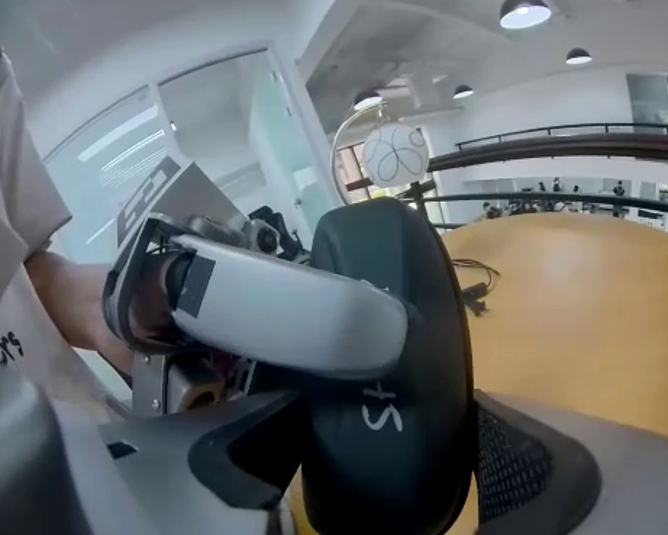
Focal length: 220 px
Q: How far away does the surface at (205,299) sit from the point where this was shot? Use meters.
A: 0.083
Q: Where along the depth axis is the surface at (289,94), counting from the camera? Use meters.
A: 1.527
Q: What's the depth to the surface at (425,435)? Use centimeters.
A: 5.9
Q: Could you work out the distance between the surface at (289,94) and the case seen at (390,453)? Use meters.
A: 2.074
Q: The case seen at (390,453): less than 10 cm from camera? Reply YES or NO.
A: YES
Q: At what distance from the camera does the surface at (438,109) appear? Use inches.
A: 165.7
